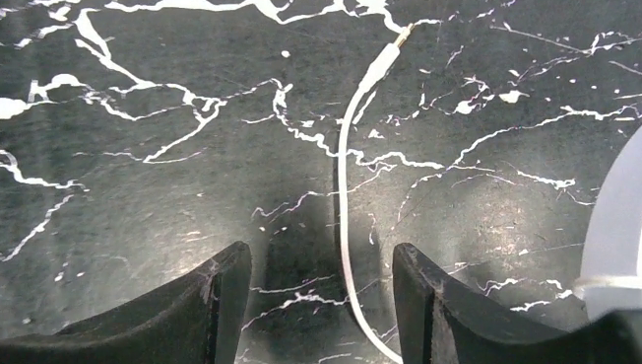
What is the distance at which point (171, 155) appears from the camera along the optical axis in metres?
0.183

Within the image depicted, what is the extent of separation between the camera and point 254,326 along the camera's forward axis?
0.178 metres

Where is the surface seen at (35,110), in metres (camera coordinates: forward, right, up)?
(0.183, -0.118, 0.029)

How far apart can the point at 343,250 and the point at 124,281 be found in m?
0.092

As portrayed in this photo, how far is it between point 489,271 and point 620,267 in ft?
0.273

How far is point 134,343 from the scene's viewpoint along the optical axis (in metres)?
0.064

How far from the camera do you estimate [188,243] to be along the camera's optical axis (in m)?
0.180

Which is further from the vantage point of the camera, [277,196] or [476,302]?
[277,196]

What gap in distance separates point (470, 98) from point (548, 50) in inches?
1.73

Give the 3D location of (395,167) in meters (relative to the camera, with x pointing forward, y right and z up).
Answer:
(0.185, 0.032, 0.006)

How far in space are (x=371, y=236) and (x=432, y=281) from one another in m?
0.082

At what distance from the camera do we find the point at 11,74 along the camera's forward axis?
18.4cm

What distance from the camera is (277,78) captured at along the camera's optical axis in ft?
0.613

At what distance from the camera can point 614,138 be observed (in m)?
0.189

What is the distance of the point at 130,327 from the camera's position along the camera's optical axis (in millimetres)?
74

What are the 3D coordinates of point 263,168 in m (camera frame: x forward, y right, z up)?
(0.183, -0.024, 0.006)

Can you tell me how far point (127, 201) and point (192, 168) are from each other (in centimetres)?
3.0

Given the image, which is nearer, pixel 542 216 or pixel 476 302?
pixel 476 302

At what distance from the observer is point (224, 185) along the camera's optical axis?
0.598 feet

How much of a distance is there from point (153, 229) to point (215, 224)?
2.6cm
